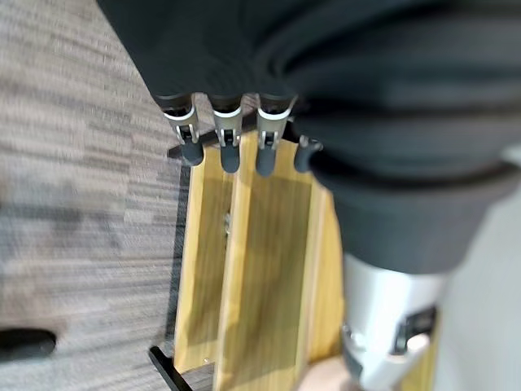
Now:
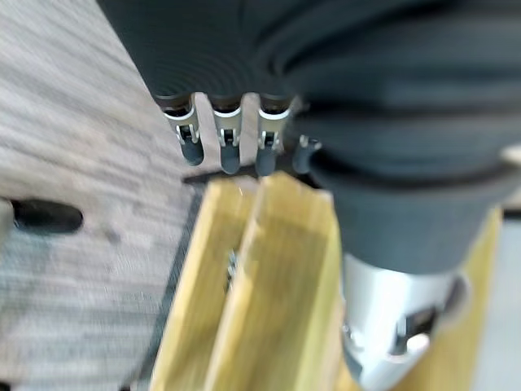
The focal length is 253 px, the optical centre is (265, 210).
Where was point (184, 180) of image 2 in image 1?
[169, 153]
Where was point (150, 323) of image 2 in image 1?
[165, 288]
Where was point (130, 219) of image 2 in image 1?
[127, 199]
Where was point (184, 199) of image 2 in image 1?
[173, 172]
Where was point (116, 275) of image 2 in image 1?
[126, 252]
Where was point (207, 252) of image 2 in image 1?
[205, 218]
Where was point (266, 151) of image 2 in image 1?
on the gripper
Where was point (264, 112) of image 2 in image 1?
on the gripper
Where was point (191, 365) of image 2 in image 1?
[209, 315]
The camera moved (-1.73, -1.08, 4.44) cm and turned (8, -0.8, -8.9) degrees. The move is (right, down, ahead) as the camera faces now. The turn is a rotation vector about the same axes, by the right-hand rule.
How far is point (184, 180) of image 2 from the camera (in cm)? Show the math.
Match in image 1: (169, 153)
Lens distortion: small
Without the rotation = (169, 153) rotated by (-8, 0.8, 8.9) degrees = (182, 176)
Parallax in y = 176 - 180 = -4 px, too small to triangulate
Estimated depth ≈ 61.3 cm
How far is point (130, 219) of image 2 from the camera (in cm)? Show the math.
Match in image 1: (127, 199)
Lens distortion: small
Without the rotation = (127, 199) rotated by (-8, 0.8, 8.9) degrees = (132, 213)
Parallax in y = 213 - 219 = -6 px, too small to triangulate
Estimated depth ≈ 55.1 cm
